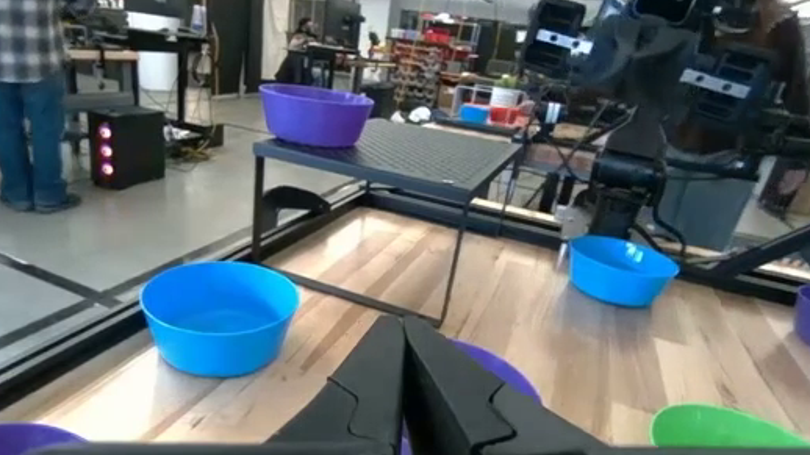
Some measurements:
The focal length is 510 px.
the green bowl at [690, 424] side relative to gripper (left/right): right
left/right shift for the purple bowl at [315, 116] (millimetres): left: 55
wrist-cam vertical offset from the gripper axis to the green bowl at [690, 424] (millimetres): down: 152
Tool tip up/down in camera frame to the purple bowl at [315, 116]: up
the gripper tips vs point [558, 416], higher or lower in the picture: higher
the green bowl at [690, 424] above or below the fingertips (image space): below
